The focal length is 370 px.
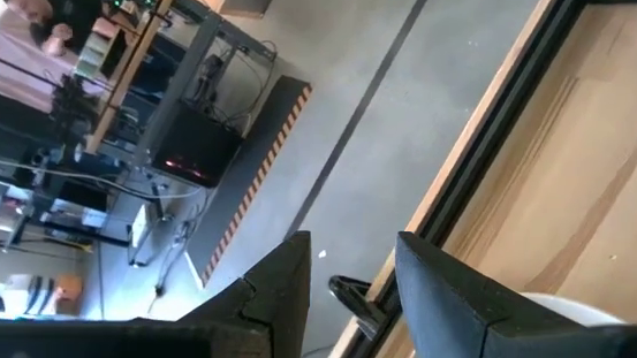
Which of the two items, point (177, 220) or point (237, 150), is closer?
point (237, 150)

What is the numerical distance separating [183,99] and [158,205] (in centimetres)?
113.3

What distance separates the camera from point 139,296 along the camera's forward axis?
3213 millimetres

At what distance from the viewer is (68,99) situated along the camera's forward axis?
2.76 meters

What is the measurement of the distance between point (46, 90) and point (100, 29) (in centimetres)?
99.8

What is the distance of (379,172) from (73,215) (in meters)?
3.20

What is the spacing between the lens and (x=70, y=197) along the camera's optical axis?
323.4cm

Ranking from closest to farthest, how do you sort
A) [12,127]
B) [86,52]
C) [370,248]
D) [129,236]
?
[370,248] → [86,52] → [12,127] → [129,236]

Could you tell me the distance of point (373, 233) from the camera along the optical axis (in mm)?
1564

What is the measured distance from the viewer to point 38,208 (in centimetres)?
288.6

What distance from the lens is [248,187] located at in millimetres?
2509

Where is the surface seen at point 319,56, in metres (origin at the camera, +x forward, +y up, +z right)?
(2.441, 0.795, 0.008)

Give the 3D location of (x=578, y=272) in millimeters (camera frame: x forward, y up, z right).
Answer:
(252, -65, 180)

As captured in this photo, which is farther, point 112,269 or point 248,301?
point 112,269

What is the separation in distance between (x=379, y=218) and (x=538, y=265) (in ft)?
4.29

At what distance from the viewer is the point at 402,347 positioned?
327mm

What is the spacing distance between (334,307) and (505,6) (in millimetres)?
1421

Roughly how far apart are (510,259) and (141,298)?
3463mm

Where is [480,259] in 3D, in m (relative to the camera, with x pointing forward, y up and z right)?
(0.306, -0.067, 0.135)

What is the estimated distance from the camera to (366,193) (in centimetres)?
167.7

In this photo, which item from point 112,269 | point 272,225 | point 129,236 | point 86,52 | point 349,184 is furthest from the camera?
point 112,269

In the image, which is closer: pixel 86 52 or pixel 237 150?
pixel 86 52

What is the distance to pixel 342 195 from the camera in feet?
5.89
